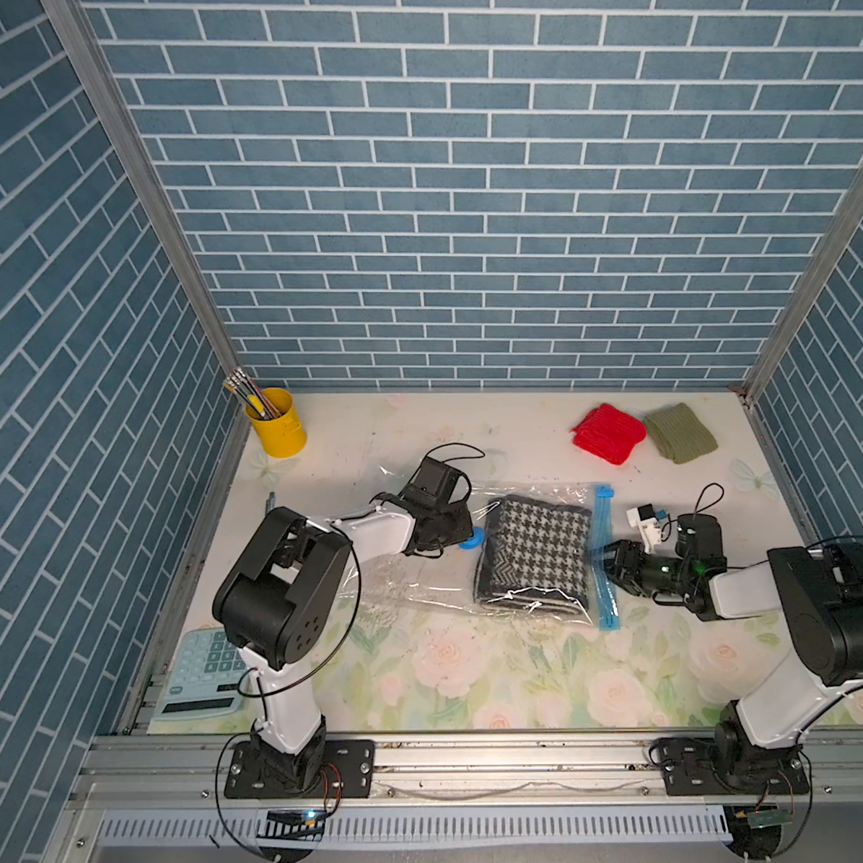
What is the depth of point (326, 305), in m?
1.089
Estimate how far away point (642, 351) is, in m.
1.182
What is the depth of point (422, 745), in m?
0.781
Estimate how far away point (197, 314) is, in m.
1.063
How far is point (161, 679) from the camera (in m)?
0.852
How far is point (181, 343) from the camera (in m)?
1.013
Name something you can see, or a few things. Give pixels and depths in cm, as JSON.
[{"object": "red knitted scarf", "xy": [610, 434], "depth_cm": 110.1}, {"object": "olive green knitted scarf", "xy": [677, 431], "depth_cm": 110.1}, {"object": "yellow pencil cup", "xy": [283, 436], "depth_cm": 105.5}, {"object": "pencils in cup", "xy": [241, 383], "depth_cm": 102.1}]
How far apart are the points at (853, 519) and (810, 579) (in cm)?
54.5
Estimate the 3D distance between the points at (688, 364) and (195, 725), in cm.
116.4
